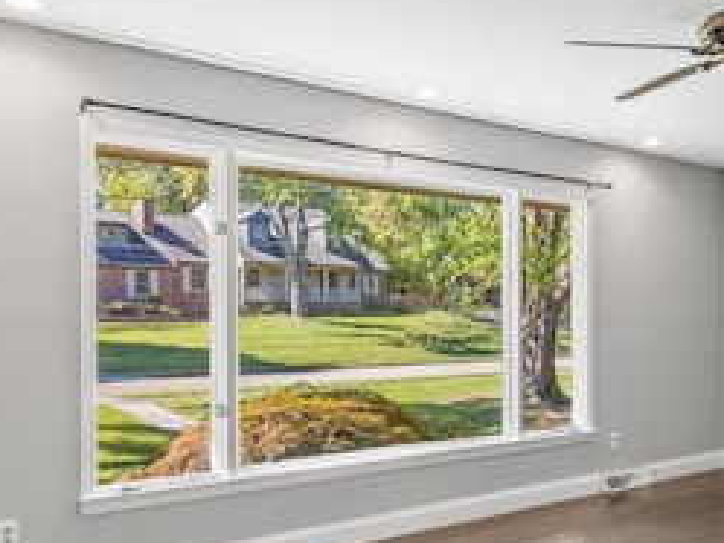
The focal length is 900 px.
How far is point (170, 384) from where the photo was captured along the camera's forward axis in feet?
15.8

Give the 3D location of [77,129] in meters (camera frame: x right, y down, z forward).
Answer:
(-1.23, -0.63, 4.57)

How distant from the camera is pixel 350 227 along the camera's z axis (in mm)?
5440

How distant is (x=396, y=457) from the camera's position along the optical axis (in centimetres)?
537

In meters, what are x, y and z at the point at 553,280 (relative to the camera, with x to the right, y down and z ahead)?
(1.38, 0.06, 6.33)

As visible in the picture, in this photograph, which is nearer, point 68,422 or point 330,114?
point 68,422

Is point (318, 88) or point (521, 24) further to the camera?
point (318, 88)

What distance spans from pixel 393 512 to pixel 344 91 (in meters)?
2.44

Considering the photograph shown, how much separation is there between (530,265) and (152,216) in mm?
2588

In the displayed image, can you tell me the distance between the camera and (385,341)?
554 centimetres

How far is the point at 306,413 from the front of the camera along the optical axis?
17.1 ft

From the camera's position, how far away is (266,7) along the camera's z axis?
4.01m

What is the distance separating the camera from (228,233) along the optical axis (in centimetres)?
495

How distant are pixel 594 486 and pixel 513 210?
81.2 inches

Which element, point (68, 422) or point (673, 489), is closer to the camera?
point (68, 422)

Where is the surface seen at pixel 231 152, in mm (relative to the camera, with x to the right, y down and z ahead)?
(-624, -607, 4990)

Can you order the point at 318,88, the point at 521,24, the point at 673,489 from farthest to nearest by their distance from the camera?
1. the point at 673,489
2. the point at 318,88
3. the point at 521,24

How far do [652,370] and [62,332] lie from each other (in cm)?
413

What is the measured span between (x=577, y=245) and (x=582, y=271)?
0.20 meters

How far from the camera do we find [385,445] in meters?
5.46

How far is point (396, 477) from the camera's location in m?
5.35

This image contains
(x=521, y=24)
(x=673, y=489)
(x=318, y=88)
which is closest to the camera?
(x=521, y=24)

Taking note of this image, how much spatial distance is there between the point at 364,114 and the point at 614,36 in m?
1.76
